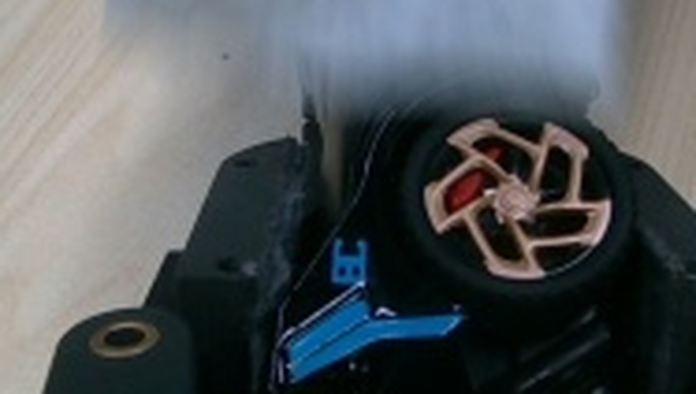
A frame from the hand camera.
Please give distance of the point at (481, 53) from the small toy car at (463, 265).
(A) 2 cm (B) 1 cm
(A) 2 cm

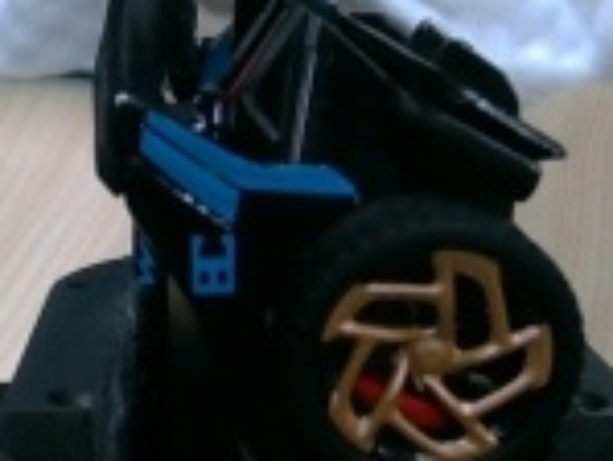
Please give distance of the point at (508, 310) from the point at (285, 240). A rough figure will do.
2 cm

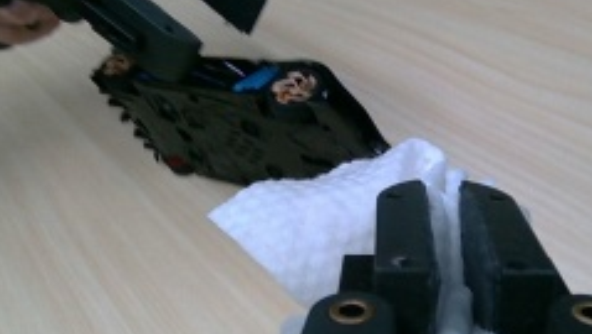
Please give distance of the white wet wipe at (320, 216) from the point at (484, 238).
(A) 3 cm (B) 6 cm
(A) 3 cm

